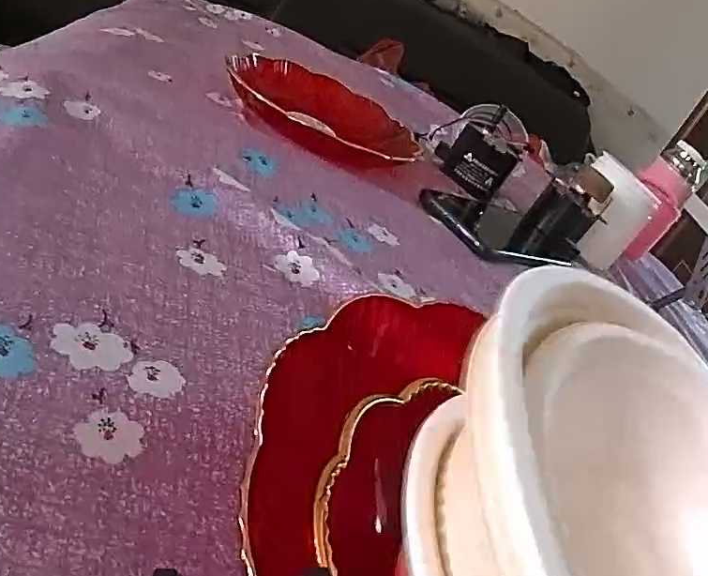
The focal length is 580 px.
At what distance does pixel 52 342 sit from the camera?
0.162 metres

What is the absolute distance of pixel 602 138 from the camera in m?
1.896

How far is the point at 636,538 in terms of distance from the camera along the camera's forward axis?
147 mm

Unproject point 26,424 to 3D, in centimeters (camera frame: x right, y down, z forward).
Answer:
(-8.9, 3.4, 13.6)

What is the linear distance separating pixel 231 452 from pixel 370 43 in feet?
4.767

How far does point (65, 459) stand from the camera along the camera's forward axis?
0.136m

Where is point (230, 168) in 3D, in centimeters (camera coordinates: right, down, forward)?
(-6.6, -6.8, 31.4)

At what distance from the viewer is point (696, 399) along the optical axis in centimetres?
16.7

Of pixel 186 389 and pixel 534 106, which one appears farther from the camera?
pixel 534 106

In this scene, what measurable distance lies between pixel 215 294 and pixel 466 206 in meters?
0.279

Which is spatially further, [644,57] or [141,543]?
[644,57]

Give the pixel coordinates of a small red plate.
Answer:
[375, 478]

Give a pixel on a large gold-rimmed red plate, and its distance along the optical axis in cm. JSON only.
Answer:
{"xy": [300, 413], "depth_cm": 13.8}

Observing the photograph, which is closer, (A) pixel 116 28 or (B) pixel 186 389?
(B) pixel 186 389

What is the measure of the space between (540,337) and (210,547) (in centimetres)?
10.4

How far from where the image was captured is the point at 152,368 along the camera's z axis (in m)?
0.178

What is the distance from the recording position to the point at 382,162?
0.419m

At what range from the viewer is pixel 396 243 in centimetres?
34.9

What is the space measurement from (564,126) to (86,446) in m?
1.743
